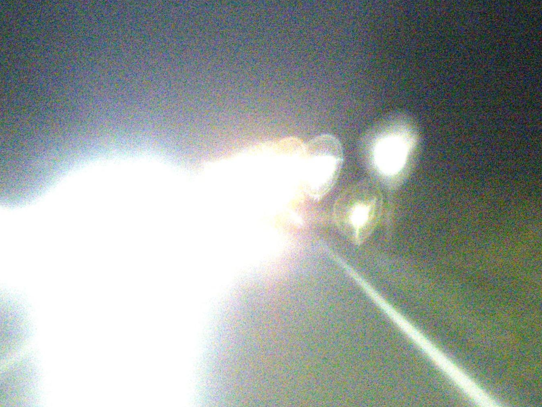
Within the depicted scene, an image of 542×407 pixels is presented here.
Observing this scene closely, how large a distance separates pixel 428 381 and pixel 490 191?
83.3 ft

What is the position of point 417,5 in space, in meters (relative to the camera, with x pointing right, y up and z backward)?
(3.77, 5.05, -35.63)

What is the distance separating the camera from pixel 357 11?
35.9 m

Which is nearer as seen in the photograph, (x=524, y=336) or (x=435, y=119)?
(x=524, y=336)

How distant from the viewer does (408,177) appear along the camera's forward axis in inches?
1418

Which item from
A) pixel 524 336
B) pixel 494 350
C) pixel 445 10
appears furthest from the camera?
pixel 445 10

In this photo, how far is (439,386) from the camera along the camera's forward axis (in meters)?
10.5

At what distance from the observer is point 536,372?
37.6ft

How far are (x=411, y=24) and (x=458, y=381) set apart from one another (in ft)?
84.0

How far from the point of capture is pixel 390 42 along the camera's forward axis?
118 ft

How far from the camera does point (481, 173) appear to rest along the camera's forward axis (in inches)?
1410

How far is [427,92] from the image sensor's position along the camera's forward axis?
118 feet

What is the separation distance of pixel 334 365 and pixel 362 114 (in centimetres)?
2491

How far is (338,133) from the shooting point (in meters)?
36.2

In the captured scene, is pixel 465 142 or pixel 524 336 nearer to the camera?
pixel 524 336

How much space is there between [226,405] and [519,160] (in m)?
27.0

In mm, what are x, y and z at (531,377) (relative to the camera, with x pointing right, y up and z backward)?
(2151, -1429, -11428)

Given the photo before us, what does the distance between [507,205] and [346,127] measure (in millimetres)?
4630

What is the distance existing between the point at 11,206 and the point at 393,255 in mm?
10036

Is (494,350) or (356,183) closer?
(494,350)

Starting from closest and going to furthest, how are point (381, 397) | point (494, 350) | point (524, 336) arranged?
point (381, 397) < point (494, 350) < point (524, 336)

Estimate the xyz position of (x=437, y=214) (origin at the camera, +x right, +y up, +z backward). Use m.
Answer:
(4.34, -0.29, -35.97)

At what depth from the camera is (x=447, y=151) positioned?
3587 cm
